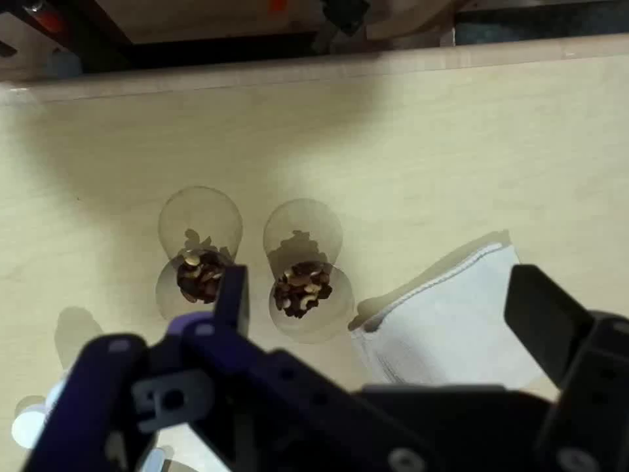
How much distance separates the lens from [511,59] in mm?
552

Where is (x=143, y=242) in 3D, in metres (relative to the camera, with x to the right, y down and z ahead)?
(-0.187, 0.007, 0.514)

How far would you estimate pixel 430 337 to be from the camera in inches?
23.04

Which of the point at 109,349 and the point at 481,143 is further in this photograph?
the point at 481,143

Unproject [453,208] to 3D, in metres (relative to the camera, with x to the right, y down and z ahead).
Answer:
(0.161, -0.032, 0.570)

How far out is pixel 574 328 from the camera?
0.423 ft

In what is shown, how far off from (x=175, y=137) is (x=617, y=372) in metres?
0.475

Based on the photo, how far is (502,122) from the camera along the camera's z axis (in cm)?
56.2

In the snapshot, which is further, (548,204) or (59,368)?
(548,204)

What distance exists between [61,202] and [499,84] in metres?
0.498

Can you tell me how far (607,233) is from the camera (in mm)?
611

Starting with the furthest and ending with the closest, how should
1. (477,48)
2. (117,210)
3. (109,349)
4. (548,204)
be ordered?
(548,204) > (477,48) > (117,210) > (109,349)

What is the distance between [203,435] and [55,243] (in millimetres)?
462

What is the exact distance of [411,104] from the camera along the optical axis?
0.540 metres

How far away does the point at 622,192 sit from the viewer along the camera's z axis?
60.4 centimetres

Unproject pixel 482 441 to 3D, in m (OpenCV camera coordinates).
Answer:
(0.029, 0.036, 0.085)

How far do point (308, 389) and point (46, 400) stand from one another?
1.786ft

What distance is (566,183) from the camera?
58.9 centimetres

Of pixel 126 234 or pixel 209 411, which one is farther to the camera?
pixel 126 234

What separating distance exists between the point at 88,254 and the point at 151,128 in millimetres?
151

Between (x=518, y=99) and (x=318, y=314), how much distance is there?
33.7 centimetres

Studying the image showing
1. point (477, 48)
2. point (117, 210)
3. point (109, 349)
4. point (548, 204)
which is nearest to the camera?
point (109, 349)

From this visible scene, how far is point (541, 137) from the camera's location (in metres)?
0.574
